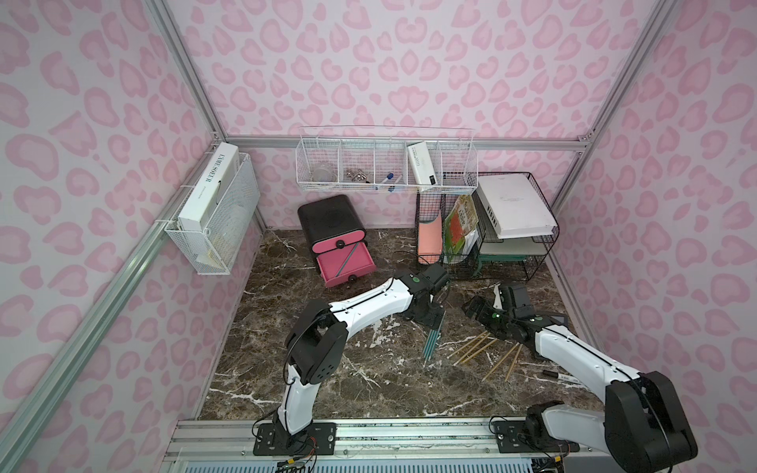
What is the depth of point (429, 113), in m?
0.924
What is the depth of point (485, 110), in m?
0.916
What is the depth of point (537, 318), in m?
0.652
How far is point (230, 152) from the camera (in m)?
0.784
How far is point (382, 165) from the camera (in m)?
1.020
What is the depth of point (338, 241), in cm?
97.3
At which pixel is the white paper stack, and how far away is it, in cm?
(517, 209), 93.7 cm
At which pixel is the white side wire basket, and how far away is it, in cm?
(214, 250), 73.8 cm
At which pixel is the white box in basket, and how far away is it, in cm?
(423, 168), 93.5 cm
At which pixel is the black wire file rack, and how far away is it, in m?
(450, 233), 1.110 m
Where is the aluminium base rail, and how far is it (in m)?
(235, 440), 0.763 m
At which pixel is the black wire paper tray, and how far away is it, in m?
(533, 250), 0.923 m
